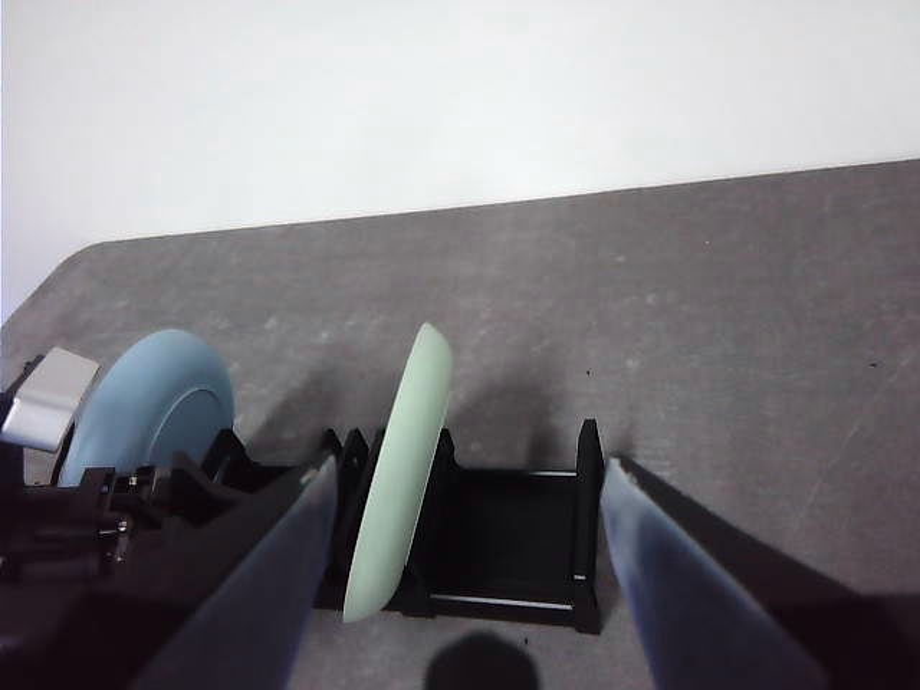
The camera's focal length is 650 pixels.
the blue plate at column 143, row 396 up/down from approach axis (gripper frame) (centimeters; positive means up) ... -11.4
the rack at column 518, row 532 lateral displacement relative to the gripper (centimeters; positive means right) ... 0.6
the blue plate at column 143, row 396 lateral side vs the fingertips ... left
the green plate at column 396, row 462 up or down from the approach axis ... down
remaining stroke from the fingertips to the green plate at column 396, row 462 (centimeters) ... 19.3
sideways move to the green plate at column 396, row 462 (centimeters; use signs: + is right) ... -4.1
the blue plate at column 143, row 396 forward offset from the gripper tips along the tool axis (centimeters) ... 27.9
